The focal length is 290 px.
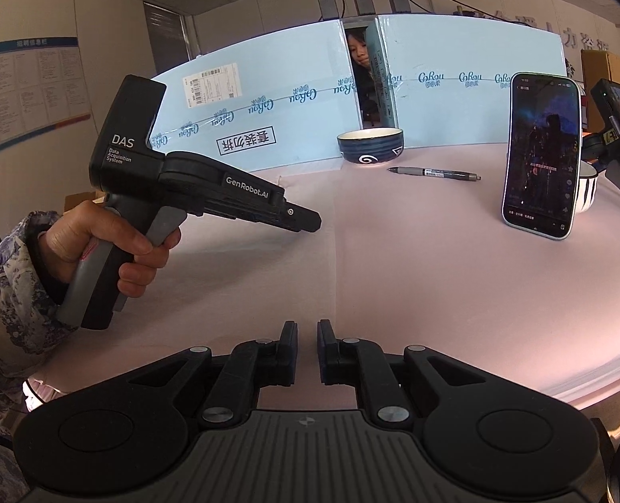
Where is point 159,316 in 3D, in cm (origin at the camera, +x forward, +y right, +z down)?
(22.2, -12.5, 5.4)

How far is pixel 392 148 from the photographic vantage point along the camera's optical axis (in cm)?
44.2

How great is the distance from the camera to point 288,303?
21.2 centimetres

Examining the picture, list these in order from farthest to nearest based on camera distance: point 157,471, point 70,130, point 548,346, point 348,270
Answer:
point 70,130
point 348,270
point 548,346
point 157,471

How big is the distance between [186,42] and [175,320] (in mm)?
4612

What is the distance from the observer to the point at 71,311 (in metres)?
0.17

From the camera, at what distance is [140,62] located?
2264 millimetres

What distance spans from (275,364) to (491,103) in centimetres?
65.1

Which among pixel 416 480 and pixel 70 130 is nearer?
pixel 416 480

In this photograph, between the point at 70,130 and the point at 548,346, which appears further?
the point at 70,130

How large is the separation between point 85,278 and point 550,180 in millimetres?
389

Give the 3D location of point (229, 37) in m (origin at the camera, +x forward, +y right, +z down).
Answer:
(3.376, -1.139, -3.081)

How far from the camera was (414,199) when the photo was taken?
0.33 metres

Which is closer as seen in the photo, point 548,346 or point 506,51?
point 548,346

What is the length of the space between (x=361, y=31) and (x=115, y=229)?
0.66m

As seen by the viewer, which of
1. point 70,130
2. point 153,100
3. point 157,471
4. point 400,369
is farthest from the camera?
point 70,130

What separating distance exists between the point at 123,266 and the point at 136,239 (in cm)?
2.8

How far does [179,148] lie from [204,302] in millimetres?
516

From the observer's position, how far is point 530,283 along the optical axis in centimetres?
17.0

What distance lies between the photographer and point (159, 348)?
0.17 metres

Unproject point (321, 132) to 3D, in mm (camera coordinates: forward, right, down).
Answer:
(557, 23, -233)

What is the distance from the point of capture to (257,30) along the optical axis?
3331 mm

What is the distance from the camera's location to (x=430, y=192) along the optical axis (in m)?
0.34
